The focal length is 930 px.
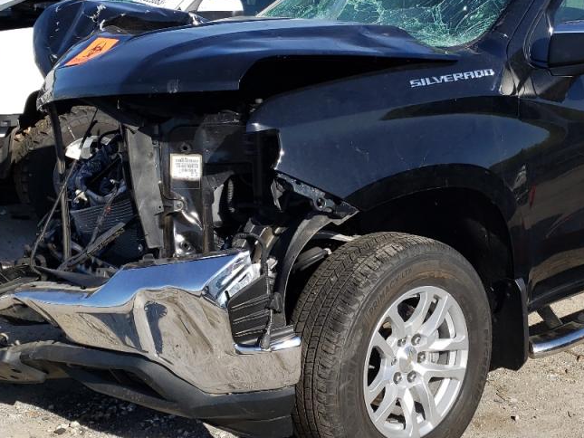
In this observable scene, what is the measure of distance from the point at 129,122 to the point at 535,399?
214cm

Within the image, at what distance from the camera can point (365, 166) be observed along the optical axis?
306 cm

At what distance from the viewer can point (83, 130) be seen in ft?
13.8

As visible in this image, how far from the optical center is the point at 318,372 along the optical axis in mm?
3004

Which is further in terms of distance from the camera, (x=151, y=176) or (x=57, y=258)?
(x=57, y=258)

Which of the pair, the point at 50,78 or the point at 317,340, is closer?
the point at 317,340

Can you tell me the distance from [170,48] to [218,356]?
1.07 m

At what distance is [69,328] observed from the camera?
9.95 feet

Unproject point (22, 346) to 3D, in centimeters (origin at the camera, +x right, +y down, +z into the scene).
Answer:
(-93, 44, 332)

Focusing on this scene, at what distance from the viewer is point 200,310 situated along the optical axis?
2791 millimetres

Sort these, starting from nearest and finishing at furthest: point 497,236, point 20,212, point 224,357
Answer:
point 224,357
point 497,236
point 20,212

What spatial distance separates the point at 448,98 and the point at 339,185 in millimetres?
618

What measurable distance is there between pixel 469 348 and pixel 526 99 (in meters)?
0.98

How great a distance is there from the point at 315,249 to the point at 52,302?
902 millimetres

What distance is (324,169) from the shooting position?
2973 millimetres

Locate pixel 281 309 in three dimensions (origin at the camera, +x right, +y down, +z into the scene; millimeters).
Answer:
(-33, 293, 3022)

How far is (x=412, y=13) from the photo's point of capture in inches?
156

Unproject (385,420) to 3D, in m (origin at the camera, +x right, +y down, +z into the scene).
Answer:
(0.33, 0.70, 3.26)

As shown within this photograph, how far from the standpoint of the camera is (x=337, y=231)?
3397mm

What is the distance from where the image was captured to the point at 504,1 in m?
3.73

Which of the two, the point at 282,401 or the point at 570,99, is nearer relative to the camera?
the point at 282,401

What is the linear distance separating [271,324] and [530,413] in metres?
1.52

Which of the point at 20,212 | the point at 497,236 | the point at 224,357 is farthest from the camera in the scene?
the point at 20,212
